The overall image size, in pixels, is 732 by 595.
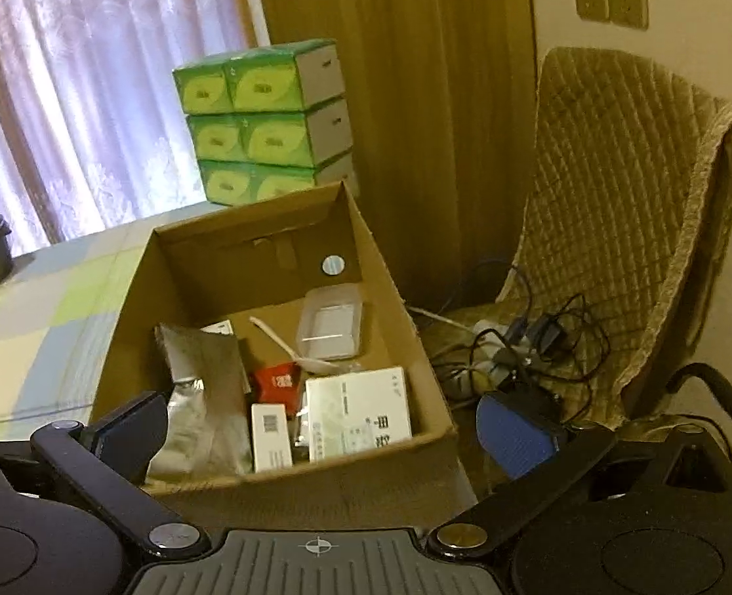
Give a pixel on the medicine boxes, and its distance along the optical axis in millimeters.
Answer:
(359,414), 326 millimeters

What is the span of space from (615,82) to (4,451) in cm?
74.4

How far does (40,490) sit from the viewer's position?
0.220ft

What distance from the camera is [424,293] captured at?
105.3cm

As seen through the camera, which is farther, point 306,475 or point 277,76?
point 277,76

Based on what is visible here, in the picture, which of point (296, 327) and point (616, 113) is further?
point (616, 113)

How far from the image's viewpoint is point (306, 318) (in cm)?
49.2

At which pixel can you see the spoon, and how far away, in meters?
(315, 364), 0.441 meters

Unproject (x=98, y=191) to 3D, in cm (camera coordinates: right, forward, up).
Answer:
(-91.1, 148.6, 36.3)

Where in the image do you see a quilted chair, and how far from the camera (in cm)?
[628,243], 63.2 cm

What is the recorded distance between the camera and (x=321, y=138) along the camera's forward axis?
2.036ft

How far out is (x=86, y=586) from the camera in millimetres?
43

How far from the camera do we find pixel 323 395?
0.34 m

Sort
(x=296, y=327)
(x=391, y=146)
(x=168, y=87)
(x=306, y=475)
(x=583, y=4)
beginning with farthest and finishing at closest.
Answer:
(x=168, y=87) > (x=391, y=146) > (x=583, y=4) > (x=296, y=327) > (x=306, y=475)

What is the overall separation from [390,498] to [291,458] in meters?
0.11

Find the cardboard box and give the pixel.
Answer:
(424, 368)

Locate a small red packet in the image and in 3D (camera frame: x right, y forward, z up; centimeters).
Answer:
(278, 381), at (-7.5, 41.7, -7.3)

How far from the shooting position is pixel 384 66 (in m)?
0.76

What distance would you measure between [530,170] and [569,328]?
0.35 m

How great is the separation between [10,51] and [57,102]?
0.25 meters

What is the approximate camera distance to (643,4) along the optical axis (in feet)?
1.69

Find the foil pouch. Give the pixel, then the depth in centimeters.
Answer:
[204,388], 33.6 centimeters

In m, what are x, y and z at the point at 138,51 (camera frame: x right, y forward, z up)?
(-0.697, 1.282, 0.770)
